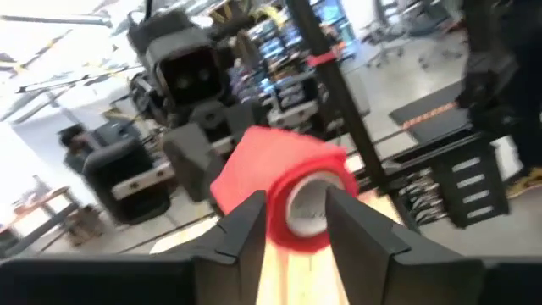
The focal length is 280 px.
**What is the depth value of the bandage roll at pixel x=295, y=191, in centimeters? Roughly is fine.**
11

